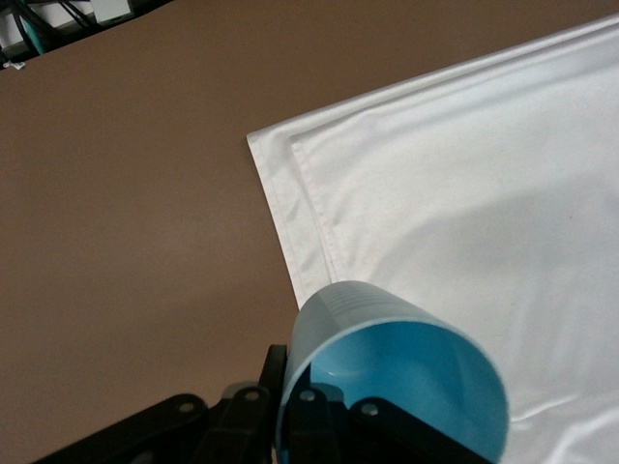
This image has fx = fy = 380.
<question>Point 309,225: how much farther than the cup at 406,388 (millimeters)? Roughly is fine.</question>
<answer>201 mm</answer>
